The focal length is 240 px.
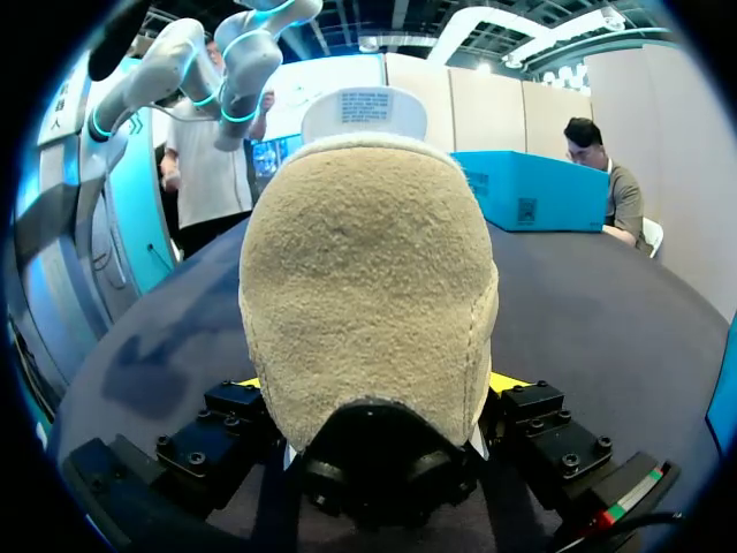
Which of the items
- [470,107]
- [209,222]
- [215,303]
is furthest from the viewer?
[470,107]

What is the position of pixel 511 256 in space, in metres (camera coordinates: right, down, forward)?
(0.166, -0.035, 0.286)

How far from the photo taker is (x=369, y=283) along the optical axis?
5.3 cm

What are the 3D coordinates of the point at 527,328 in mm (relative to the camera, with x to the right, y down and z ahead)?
(112, 36, 164)

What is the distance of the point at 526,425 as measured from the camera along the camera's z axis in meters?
0.058

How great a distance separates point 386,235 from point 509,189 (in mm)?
392

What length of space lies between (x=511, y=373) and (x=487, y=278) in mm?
104

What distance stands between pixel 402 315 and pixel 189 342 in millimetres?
225

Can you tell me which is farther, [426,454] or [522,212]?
[522,212]

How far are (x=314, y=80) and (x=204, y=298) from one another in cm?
188.6

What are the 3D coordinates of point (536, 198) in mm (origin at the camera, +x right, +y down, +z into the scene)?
(265, -148, 347)

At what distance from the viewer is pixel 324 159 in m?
0.050

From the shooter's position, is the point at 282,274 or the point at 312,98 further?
the point at 312,98

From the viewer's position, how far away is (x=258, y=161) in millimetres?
1814

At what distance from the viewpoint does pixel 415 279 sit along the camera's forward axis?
0.054m

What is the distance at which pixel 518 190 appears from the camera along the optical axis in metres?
0.341

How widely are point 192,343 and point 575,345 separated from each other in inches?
12.71

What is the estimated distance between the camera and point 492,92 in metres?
1.640

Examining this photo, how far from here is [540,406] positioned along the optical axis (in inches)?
2.43

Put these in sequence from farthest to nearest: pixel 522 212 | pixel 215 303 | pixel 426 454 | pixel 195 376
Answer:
pixel 522 212 → pixel 215 303 → pixel 195 376 → pixel 426 454

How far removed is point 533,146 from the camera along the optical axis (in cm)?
185.3

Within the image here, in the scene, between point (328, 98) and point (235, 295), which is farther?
point (235, 295)

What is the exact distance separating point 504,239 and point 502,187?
4.02 inches
